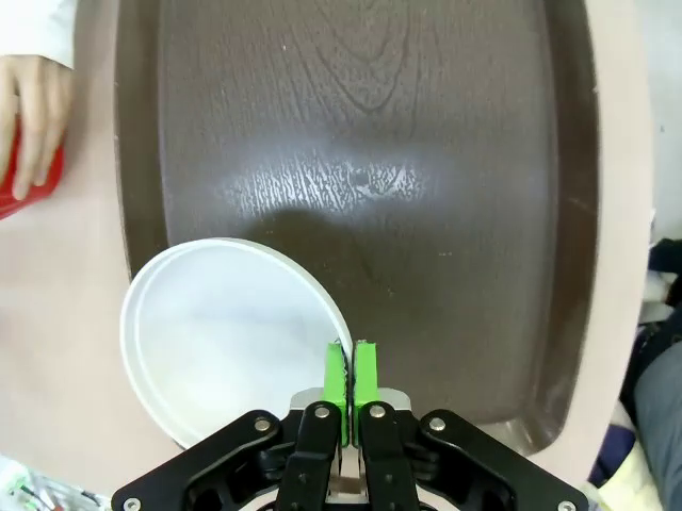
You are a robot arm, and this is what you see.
Does this frame include the tray? True or false? True
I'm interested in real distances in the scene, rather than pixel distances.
Tell me the distance between the spot at <555, 131> and the spot at <617, 214>. No need to be exact. 8 cm
Distance, the spot at <477, 89> to the spot at <310, 130>? No need to be exact. 10 cm
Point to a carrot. Not in this picture
